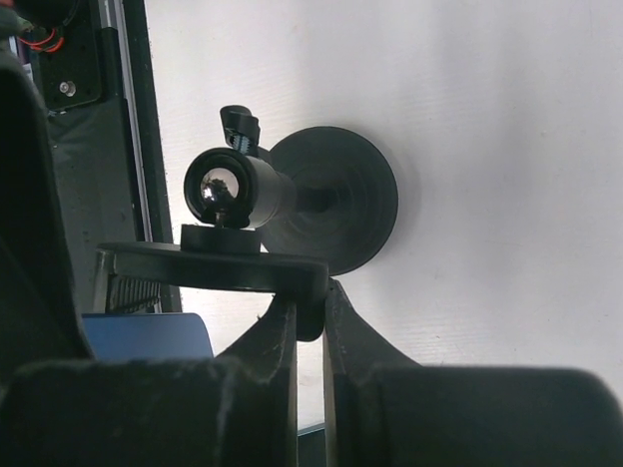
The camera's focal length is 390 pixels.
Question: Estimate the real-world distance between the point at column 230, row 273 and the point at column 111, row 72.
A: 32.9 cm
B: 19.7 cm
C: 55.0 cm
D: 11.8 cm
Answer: A

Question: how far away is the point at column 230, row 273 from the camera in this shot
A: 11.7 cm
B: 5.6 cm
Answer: A

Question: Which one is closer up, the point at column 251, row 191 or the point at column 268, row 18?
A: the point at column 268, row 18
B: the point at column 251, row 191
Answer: B

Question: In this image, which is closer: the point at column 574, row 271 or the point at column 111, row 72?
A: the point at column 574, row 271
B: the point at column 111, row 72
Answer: A

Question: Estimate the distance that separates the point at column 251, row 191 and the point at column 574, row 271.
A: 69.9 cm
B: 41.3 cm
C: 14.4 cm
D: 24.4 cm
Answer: D

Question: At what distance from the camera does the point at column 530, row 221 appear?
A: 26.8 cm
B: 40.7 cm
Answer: A

